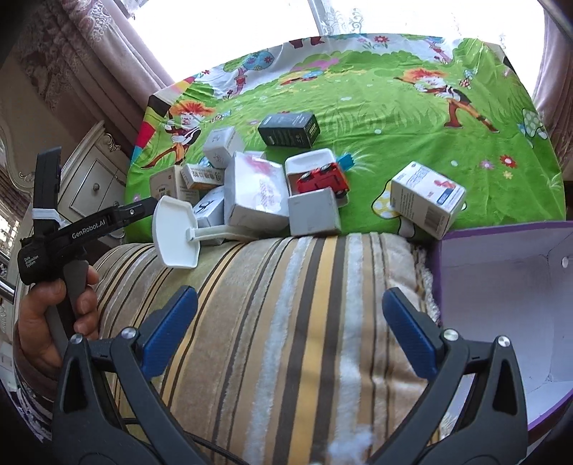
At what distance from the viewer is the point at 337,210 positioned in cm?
22.1

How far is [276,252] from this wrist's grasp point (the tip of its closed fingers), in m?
0.055

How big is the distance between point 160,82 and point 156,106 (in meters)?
0.251

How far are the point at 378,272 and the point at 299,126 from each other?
0.735ft

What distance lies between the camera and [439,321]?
0.464 feet

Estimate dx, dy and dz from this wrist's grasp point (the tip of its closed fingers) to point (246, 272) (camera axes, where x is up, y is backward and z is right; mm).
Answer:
(-2, -34, -34)

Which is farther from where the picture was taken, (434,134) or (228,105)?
(228,105)

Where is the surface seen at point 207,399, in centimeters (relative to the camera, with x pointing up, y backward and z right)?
(-9.9, -8.7, -4.6)

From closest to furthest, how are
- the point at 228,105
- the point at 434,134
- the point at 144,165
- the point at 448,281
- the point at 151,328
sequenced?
the point at 151,328
the point at 448,281
the point at 434,134
the point at 144,165
the point at 228,105

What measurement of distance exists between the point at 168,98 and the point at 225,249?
531 millimetres

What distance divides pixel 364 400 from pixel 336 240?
132 millimetres

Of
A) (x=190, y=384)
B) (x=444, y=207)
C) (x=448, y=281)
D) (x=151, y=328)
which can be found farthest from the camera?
(x=448, y=281)

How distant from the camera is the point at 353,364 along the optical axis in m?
0.098

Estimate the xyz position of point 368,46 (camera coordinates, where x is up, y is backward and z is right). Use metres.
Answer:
(0.497, -0.446, 0.221)

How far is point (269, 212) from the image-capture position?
0.218 meters

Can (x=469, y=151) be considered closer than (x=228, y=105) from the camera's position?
Yes

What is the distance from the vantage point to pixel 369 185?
0.248m

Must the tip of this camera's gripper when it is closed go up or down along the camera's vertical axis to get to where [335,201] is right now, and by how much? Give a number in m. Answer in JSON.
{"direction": "up", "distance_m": 0.057}

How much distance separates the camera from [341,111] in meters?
0.340

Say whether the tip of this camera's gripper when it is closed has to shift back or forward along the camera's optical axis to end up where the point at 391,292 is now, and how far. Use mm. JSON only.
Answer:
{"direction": "back", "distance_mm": 34}

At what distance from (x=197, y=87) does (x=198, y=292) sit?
65.0 cm

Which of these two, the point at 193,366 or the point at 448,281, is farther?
the point at 448,281

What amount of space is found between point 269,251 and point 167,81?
80.4 cm

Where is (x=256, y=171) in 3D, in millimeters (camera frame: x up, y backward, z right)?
(57, -243, -38)

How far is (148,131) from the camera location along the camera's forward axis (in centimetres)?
42.8

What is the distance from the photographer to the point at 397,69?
0.389 m

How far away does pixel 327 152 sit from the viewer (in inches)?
10.34
